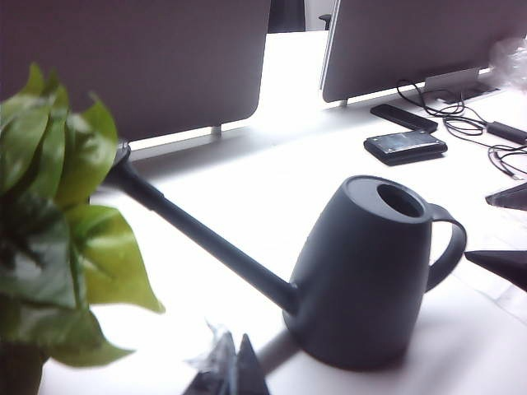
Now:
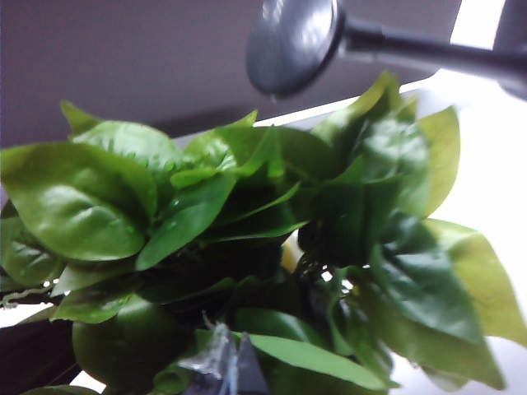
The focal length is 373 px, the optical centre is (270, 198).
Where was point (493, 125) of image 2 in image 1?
[299, 159]
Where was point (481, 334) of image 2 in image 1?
[73, 302]
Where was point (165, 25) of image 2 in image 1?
out of view
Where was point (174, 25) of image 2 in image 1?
out of view
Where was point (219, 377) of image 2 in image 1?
on the gripper
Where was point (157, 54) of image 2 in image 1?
out of view
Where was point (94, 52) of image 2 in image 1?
out of view
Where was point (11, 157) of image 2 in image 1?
out of view
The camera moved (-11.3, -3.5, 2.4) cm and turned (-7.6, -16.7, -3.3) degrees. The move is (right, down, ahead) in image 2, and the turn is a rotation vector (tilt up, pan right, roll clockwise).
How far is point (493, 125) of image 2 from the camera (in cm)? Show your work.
Match in image 1: (299, 159)
Lens distortion: small
With the camera's turn undone = (299, 159) rotated by (7.6, 16.7, 3.3) degrees = (421, 108)
Disparity in x = 421 - 493 = -72 px
Pixels from centre = 421 - 270 = 151 px
Depth = (focal length * move right - pixels from centre * move ahead) / disparity = (373 * (-11.3) - 151 * 2.4) / (-72) = (-4214.9 - 362.4) / (-72) = -4577.3 / (-72) = 63.6 cm
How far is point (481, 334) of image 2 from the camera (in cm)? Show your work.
Match in image 1: (73, 302)
Lens distortion: small
With the camera's turn undone = (73, 302) rotated by (7.6, 16.7, 3.3) degrees = (196, 235)
Disparity in x = 196 - 481 = -285 px
Pixels from centre = 196 - 270 = -74 px
Depth = (focal length * move right - pixels from centre * move ahead) / disparity = (373 * (-11.3) - (-74) * 2.4) / (-285) = (-4214.9 - (-177.6)) / (-285) = -4037.3 / (-285) = 14.2 cm
